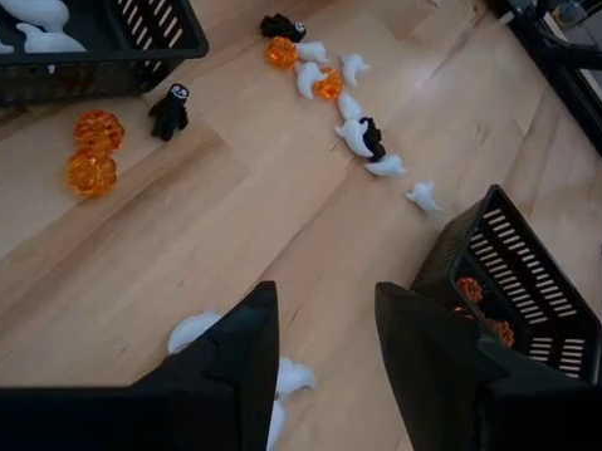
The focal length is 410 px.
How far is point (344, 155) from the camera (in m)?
0.309
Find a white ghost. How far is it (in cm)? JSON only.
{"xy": [421, 195], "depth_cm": 33.1}
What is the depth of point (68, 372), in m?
0.174
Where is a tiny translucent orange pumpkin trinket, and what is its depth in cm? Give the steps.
Location: (282, 49)
Opposite edges: (267, 47), (297, 57)
Size in the image = √((297 − 267)² + (57 − 47)²) = 32 px
Actual size ≈ 2.3 cm
Depth = focal length × actual size / size in the image = 410 × 2.3 / 32 = 29.5 cm
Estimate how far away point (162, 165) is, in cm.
22.6
